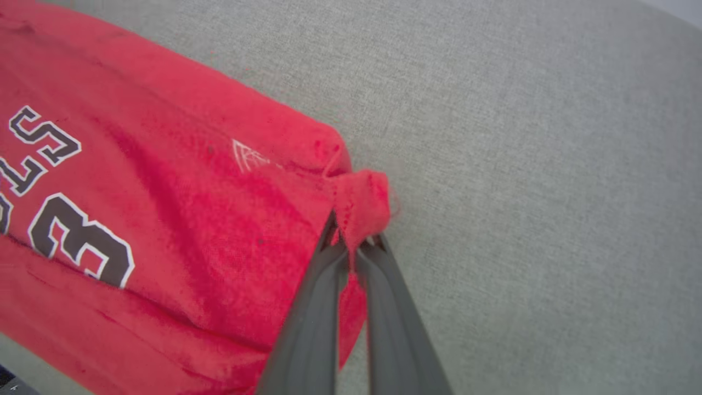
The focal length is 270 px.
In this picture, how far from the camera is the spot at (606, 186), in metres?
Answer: 0.18 m
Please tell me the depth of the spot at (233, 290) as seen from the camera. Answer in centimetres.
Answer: 16 cm
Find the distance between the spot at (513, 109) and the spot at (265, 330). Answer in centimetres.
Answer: 22 cm
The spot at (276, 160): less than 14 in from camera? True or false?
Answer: true
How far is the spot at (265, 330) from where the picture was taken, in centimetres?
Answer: 15 cm
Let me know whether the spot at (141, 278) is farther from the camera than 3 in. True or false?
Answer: true
